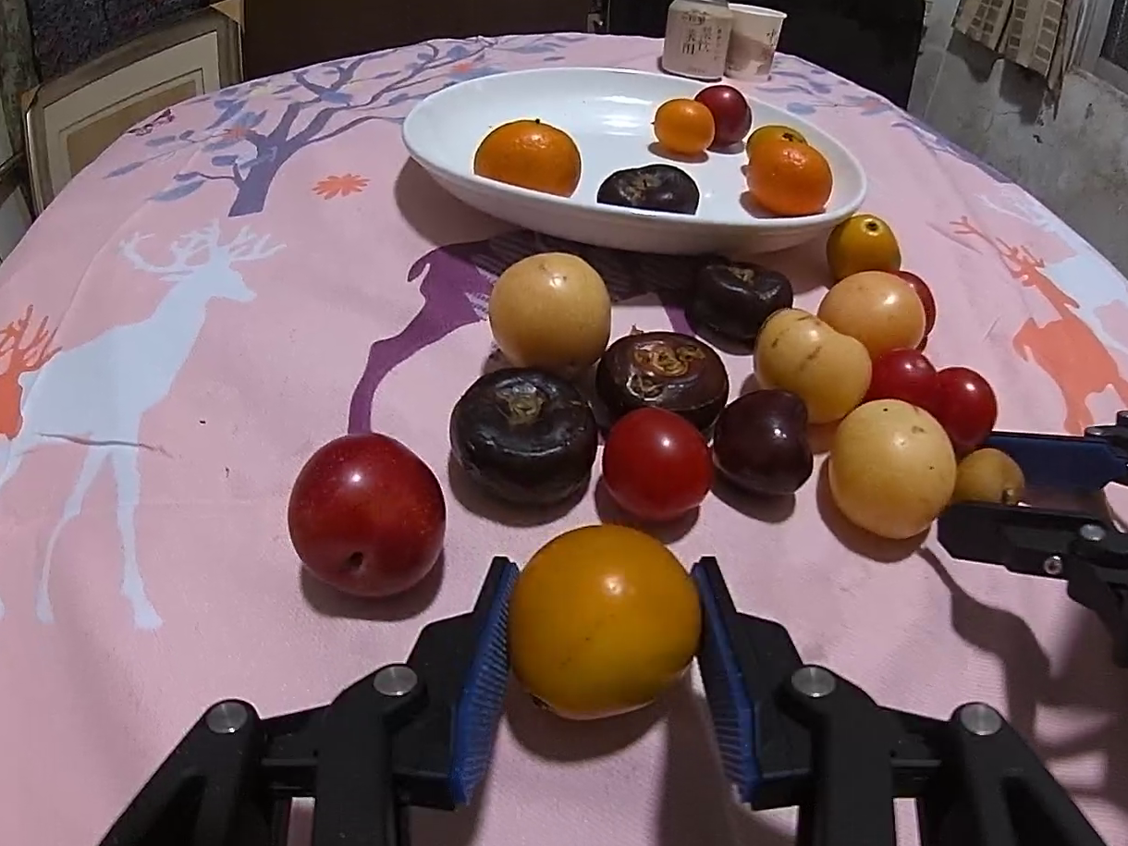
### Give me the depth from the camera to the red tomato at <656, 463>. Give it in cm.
14.1 cm

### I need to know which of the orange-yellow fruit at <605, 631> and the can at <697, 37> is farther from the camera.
the can

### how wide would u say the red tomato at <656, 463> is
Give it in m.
0.031 m

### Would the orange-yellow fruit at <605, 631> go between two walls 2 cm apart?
no

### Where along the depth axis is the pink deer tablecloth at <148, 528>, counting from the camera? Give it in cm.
13.3 cm

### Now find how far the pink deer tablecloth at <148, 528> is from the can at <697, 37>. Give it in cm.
57.6 cm

